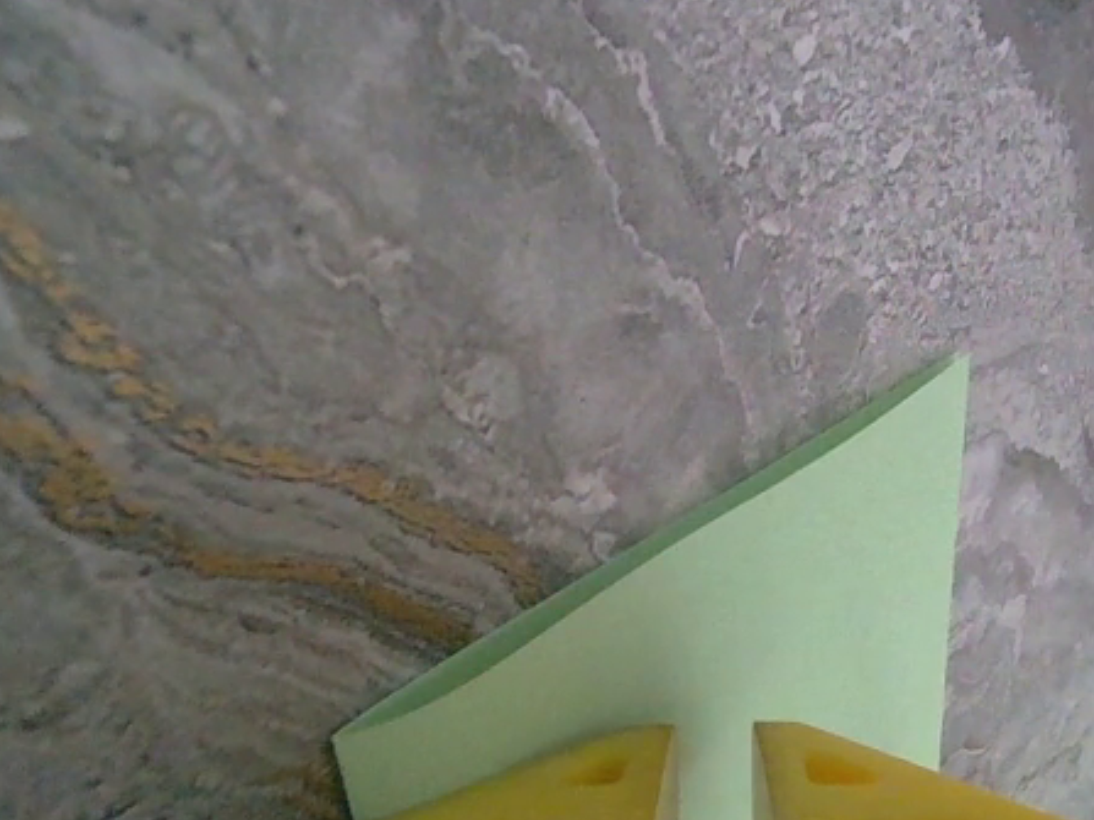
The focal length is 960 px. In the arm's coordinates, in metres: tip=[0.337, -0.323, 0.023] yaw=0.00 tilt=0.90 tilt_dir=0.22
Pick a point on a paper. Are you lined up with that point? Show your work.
Paper: at (794, 598)
Where the gripper would land if lowered straight down: (646, 744)
Gap right in the image: about 0.024 m
Gap up in the image: about 0.008 m
Image right, in the arm's axes = (cos(yaw), sin(yaw)) = (cos(0.00), sin(0.00)) = (1.000, 0.000)
Image up, in the arm's axes = (-sin(yaw), cos(yaw)) = (0.000, 1.000)
Move = gap right * image right + gap up * image up = 0.024 * (1.000, 0.000) + 0.008 * (0.000, 1.000) = (0.024, 0.008) m
Goal = tip + move = (0.337, -0.323) + (0.024, 0.008) = (0.361, -0.315) m
Length of the move = sqrt(0.024^2 + 0.008^2) = 0.025 m
Lined up (within 0.02 m)? 0.025 >= 0.02, so no
